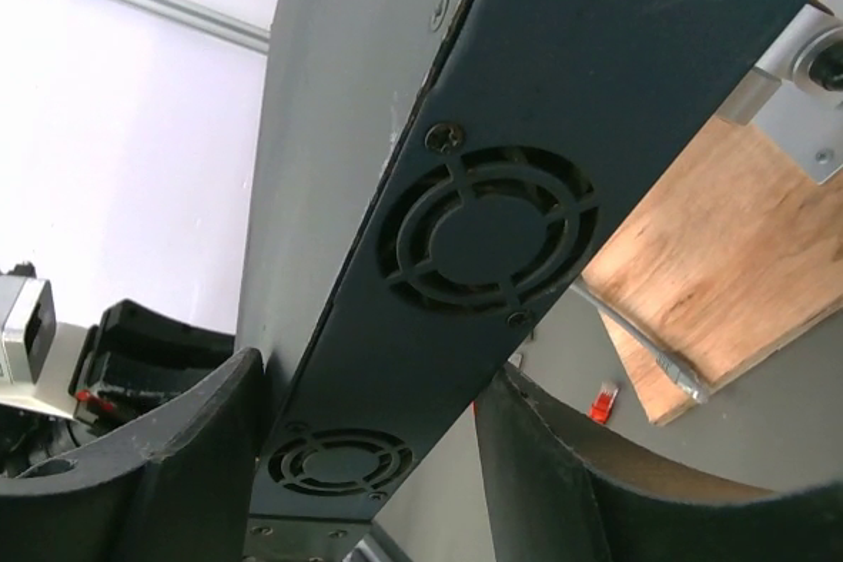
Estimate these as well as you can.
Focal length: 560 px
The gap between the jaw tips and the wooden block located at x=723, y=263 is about 31.1 cm.
